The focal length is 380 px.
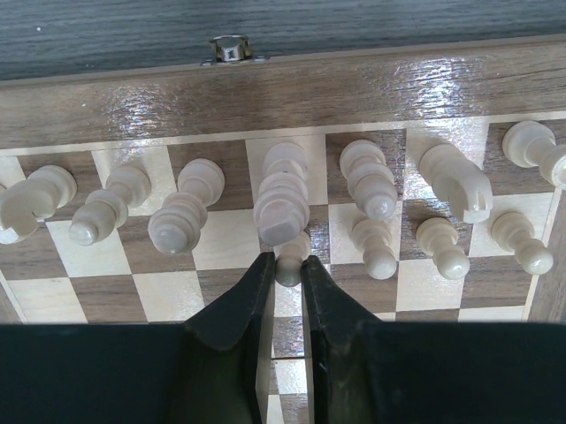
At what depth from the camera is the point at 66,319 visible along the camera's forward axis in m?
0.19

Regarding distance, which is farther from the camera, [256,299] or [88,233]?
[88,233]

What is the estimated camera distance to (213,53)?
0.15m

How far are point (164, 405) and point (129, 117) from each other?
0.13m

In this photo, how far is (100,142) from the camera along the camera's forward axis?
0.492ft

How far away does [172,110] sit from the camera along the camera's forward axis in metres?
0.14

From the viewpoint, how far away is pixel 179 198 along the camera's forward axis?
0.12m

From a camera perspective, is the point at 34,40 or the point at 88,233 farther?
the point at 34,40

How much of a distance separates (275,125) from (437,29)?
7.5 centimetres

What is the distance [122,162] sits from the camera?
0.503 ft

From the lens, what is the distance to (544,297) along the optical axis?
0.17 metres

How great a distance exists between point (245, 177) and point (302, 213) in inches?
2.03

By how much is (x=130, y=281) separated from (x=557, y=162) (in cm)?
17.6

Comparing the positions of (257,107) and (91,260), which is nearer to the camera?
(257,107)

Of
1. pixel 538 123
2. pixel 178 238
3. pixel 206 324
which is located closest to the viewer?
pixel 206 324

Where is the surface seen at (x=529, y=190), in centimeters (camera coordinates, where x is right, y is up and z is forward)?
(10.0, 0.9, 15.1)

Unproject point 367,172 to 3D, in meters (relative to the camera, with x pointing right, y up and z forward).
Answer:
(0.027, 0.013, 0.123)

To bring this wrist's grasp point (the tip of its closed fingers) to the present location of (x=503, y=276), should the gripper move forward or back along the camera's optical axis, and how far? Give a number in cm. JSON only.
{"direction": "forward", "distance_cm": 2.2}

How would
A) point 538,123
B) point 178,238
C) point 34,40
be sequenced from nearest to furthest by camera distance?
point 178,238
point 538,123
point 34,40

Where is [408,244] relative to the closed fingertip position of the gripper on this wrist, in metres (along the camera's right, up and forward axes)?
(0.053, 0.006, 0.016)

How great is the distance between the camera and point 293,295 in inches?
7.12

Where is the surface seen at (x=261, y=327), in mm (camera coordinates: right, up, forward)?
(-5, -26, 85)

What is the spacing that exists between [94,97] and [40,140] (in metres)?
0.03

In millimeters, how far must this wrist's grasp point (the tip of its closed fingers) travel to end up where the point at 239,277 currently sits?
37

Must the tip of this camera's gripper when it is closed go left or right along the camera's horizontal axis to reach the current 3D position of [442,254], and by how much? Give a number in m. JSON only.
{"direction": "right", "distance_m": 0.059}

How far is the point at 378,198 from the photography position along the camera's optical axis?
0.11 meters

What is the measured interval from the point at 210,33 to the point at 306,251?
0.10 meters
